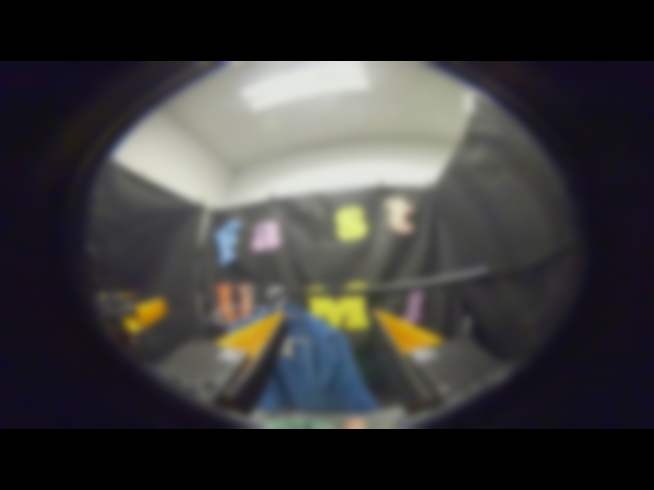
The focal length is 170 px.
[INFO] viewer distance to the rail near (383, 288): 24.4 cm
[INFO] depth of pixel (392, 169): 184.8 cm
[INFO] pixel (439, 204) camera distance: 97.1 cm
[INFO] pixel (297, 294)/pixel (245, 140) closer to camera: pixel (297, 294)
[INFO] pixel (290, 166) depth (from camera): 202.4 cm
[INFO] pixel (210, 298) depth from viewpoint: 77.4 cm
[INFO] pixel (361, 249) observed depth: 94.6 cm
